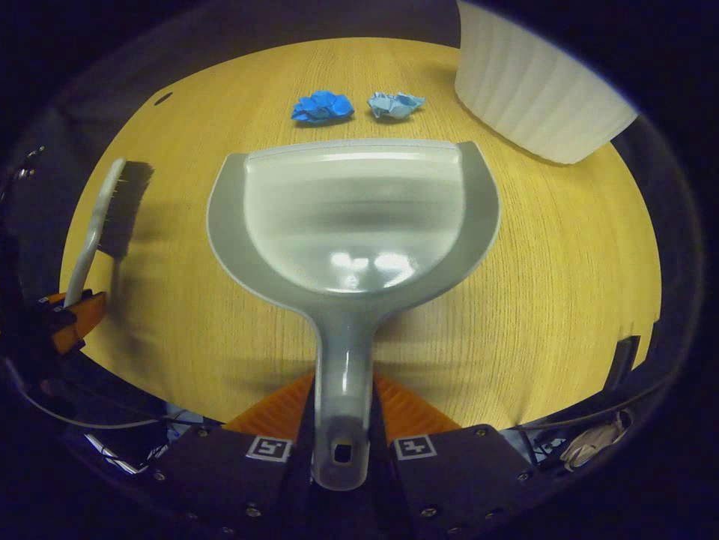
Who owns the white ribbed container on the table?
The photo does not show who owns the white ribbed container.
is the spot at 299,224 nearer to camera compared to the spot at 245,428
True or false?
False.
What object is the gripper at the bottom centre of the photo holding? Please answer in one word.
Dustpan
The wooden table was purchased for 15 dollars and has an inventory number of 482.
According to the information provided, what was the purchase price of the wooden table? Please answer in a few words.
15 dollars
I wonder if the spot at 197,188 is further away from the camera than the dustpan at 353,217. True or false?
True.
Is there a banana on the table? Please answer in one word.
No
